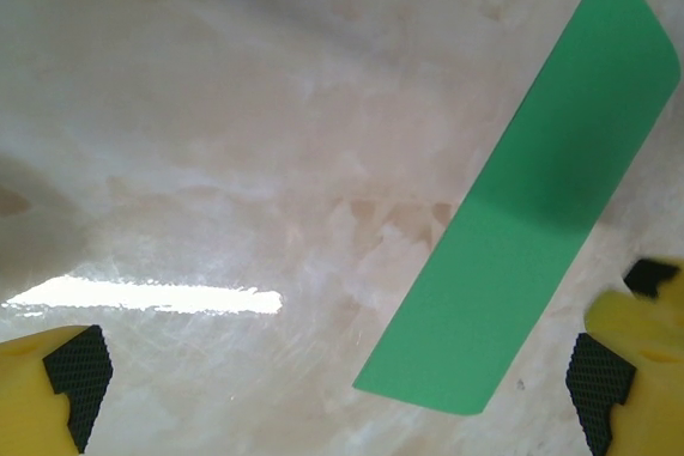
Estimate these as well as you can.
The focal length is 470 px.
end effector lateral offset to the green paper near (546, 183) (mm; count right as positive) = 90
